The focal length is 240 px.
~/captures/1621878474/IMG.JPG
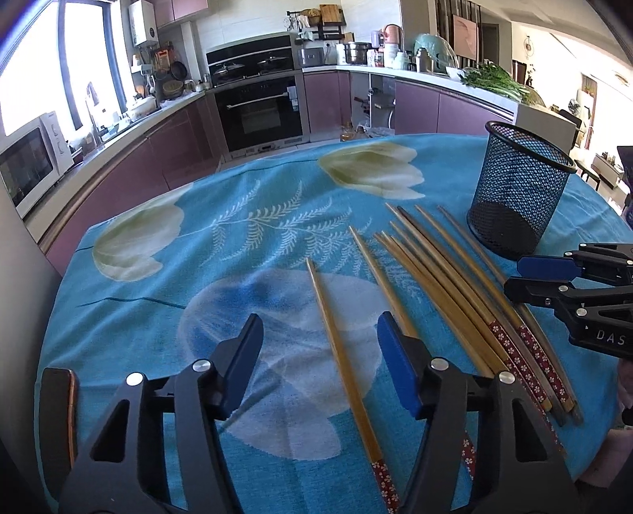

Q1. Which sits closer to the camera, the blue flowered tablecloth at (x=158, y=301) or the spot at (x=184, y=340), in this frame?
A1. The spot at (x=184, y=340), by the look of it.

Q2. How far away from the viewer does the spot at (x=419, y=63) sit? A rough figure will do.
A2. Roughly 966 mm.

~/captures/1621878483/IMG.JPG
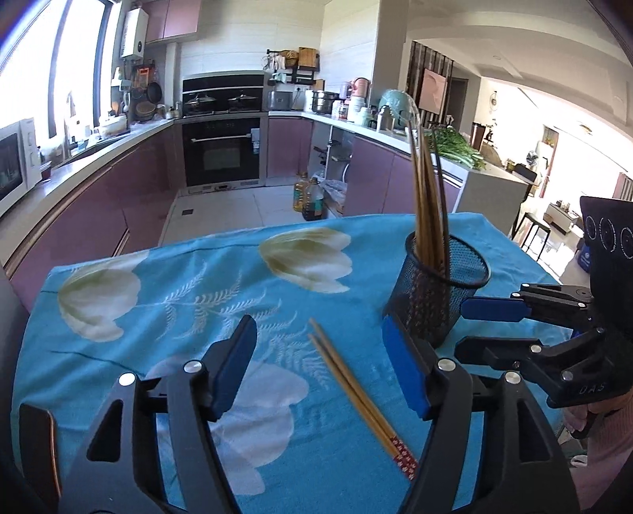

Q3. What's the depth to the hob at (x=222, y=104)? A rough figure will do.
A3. The camera is 1976 mm from the hob at (x=222, y=104).

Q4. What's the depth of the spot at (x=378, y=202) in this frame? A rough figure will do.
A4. Maybe 1253 mm.

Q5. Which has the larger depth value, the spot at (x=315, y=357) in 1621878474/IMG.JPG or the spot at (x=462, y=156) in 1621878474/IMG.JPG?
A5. Probably the spot at (x=462, y=156) in 1621878474/IMG.JPG.

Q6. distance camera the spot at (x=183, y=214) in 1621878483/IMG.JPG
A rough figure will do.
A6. Roughly 1854 mm from the viewpoint.

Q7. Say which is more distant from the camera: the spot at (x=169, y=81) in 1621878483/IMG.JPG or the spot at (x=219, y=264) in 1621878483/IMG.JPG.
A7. That's the spot at (x=169, y=81) in 1621878483/IMG.JPG.

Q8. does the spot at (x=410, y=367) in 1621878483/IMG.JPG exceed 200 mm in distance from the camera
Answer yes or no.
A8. No

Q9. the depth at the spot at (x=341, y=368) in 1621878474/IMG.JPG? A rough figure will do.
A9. It's roughly 125 mm from the lens.

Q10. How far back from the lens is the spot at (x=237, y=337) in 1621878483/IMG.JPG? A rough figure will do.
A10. The camera is 94 mm from the spot at (x=237, y=337) in 1621878483/IMG.JPG.

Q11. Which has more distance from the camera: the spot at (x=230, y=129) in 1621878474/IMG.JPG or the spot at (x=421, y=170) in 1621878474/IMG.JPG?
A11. The more distant is the spot at (x=230, y=129) in 1621878474/IMG.JPG.

